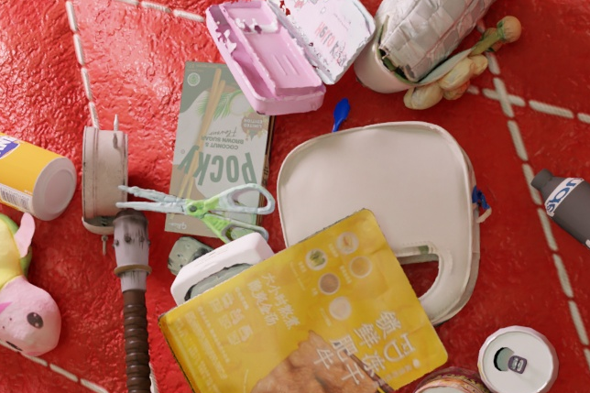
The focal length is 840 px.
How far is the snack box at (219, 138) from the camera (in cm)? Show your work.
Opposite edges: (222, 63), (202, 236)
Actual size: about 19.0 cm
Apparent size = sqrt((222 - 202)^2 + (236 - 63)^2) = 174 px
Distance from the camera = focal length * actual size / apparent size = 840 * 19.0 / 174 = 91.7 cm
